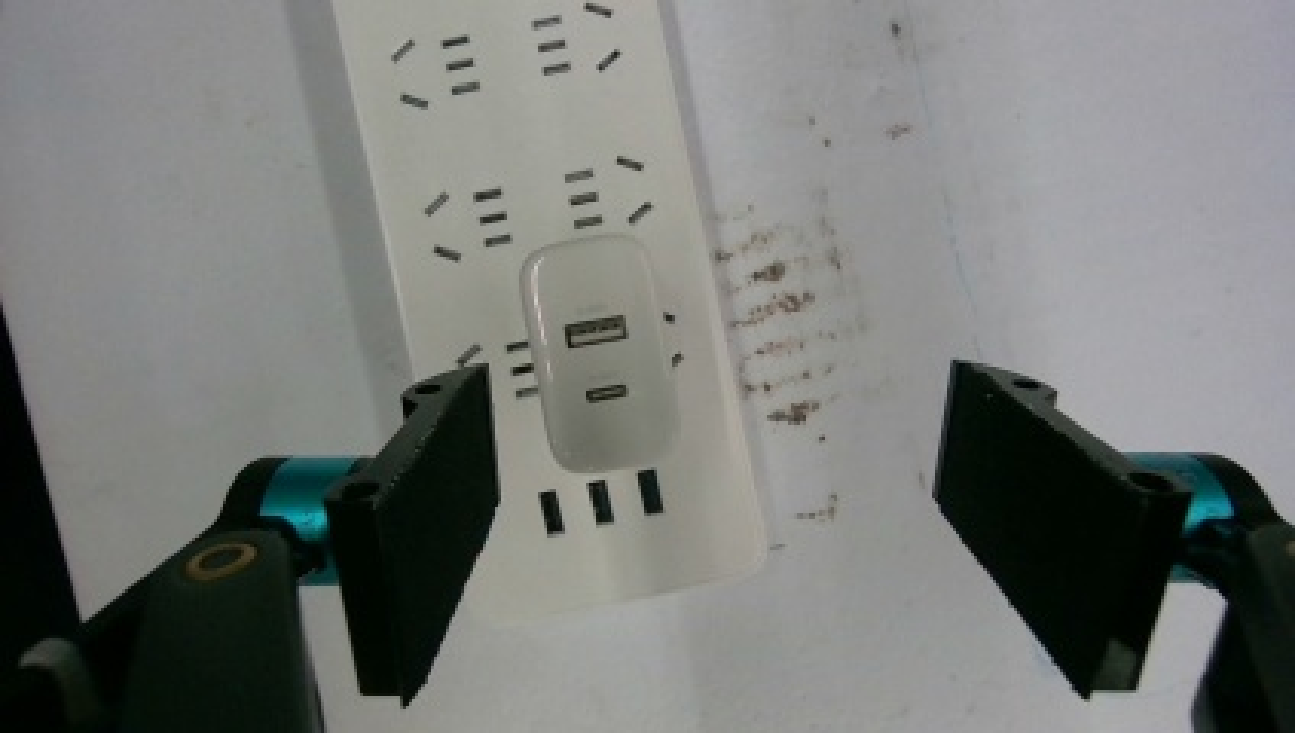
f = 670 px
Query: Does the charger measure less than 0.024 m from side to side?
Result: No
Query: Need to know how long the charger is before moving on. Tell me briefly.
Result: Looks like 0.064 m.
